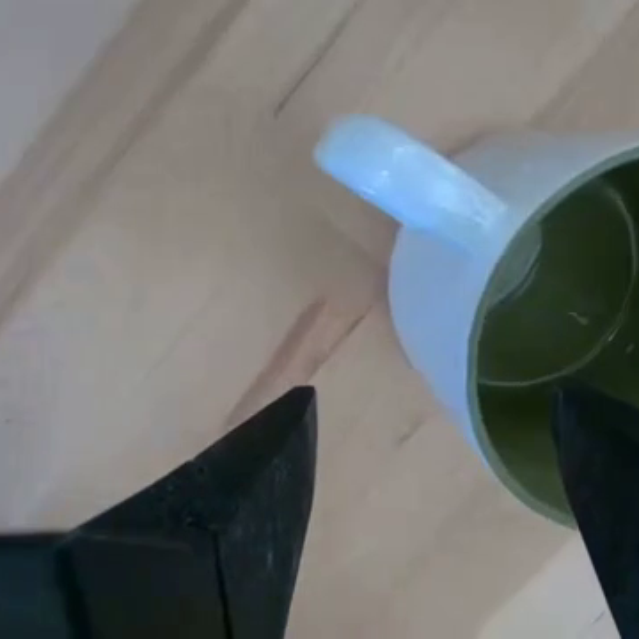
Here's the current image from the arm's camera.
The mug @ (616, 260) sits 8 inches from the camera.
The z-distance from the camera to the handle @ (387, 167) is 5 inches.
